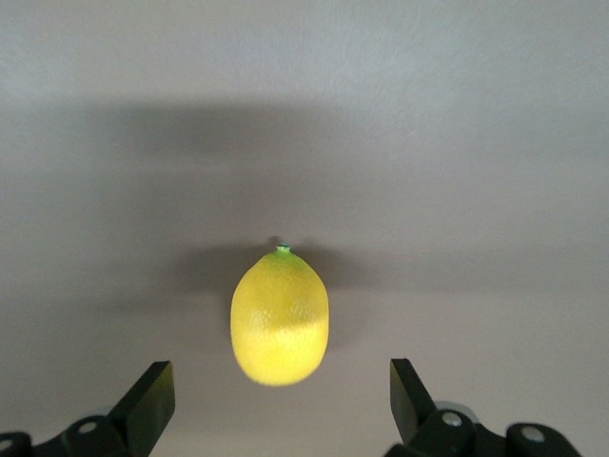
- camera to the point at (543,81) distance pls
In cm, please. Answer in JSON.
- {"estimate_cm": 21.5}
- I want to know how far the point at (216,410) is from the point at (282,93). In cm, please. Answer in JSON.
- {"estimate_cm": 24.3}
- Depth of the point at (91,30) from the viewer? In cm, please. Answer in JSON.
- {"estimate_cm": 20.4}
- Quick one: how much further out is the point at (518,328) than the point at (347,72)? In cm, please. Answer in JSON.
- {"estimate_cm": 5.7}
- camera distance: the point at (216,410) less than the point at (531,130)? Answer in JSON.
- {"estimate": false}
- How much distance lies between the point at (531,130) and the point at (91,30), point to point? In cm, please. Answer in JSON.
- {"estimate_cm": 26.4}
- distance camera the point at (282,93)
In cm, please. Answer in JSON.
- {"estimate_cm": 21.6}
